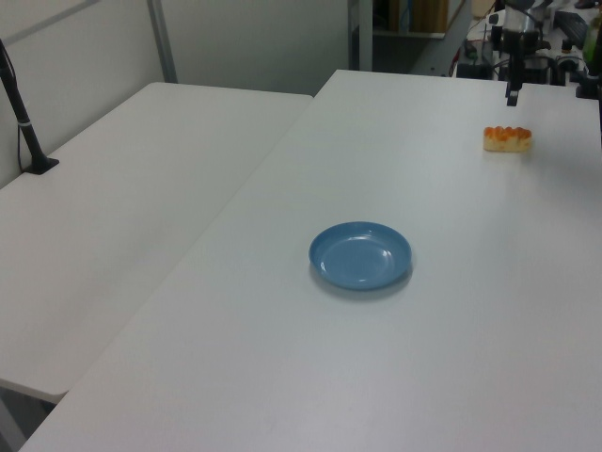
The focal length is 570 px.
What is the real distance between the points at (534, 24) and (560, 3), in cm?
8.9
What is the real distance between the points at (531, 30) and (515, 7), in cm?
13.6
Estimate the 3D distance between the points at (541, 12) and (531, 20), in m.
0.026
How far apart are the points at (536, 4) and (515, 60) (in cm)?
16.5
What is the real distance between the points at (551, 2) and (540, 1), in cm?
3.3
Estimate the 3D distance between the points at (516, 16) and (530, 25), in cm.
3.6
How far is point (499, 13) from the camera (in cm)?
131.3
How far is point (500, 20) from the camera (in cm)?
130.8
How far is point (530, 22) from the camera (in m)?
1.260
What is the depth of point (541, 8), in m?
1.253
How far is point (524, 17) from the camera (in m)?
1.258
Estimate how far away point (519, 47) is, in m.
1.291
